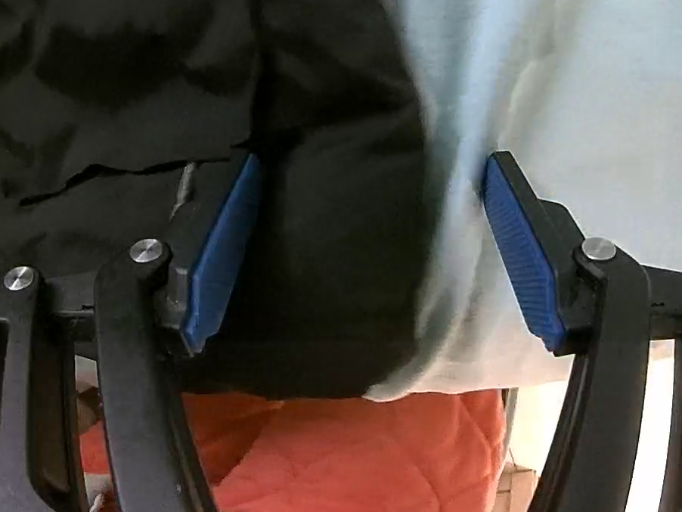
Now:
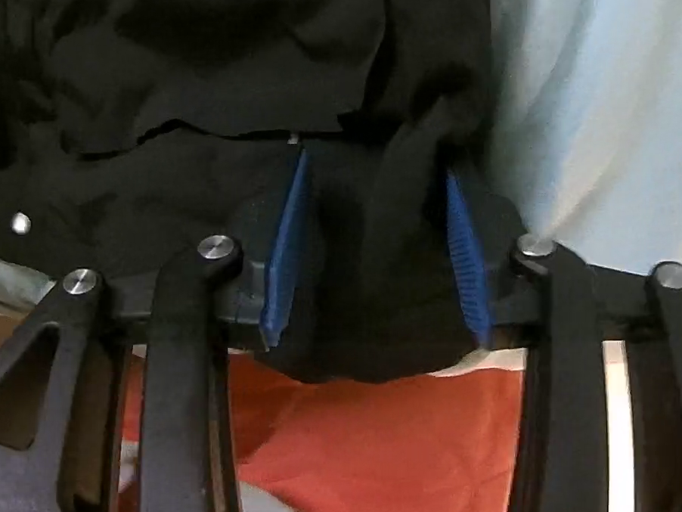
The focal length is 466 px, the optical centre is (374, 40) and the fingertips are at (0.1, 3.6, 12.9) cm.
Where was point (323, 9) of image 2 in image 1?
[203, 38]
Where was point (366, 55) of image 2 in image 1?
[246, 80]
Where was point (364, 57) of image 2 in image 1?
[245, 82]
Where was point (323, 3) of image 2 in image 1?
[203, 32]
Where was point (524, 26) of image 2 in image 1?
[407, 30]
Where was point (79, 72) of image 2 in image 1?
[12, 121]
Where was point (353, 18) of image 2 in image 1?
[228, 44]
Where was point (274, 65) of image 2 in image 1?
[169, 98]
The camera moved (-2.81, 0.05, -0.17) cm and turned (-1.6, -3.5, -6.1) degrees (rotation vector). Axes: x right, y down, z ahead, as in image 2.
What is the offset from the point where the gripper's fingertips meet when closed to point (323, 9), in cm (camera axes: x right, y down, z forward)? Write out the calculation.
Match in image 1: (203, 38)
Lens distortion: too large to triangulate
Depth by eye ~ 14.0 cm
Right of the camera = (x - centre x) * depth / focal length = (323 - 374) * 14.0 / 466 = -1.5 cm
Down from the camera = (y - centre y) * depth / focal length = (9 - 40) * 14.0 / 466 = -0.9 cm
Offset = (right, down, depth) - fingertips = (-1.5, -0.9, 14.0) - (0.1, 3.6, 12.9) = (-1.6, -4.5, 1.1) cm
Would the fingertips close on that exact spot? no
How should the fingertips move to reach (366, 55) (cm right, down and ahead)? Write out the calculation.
Match in image 1: (246, 80)
Lens distortion: small
Without the rotation = (246, 80) rotated by (1.6, 3.5, 6.1) degrees = (274, 54)
Disparity in x = 274 - 366 = -92 px
Pixels from centre = 274 - 374 = -100 px
Depth = (focal length * move right - pixels from centre * move ahead) / disparity = (466 * (-2.81) - (-100) * (-0.17)) / (-92) = (-1309.46 - 17) / (-92) = -1326.46 / (-92) = 14.4 cm
Right of the camera = (x - centre x) * depth / focal length = (366 - 374) * 14.4 / 466 = -0.2 cm
Down from the camera = (y - centre y) * depth / focal length = (55 - 40) * 14.4 / 466 = 0.5 cm
Offset = (right, down, depth) - fingertips = (-0.2, 0.5, 14.4) - (0.1, 3.6, 12.9) = (-0.3, -3.1, 1.5) cm
Would the fingertips close on that exact spot? no
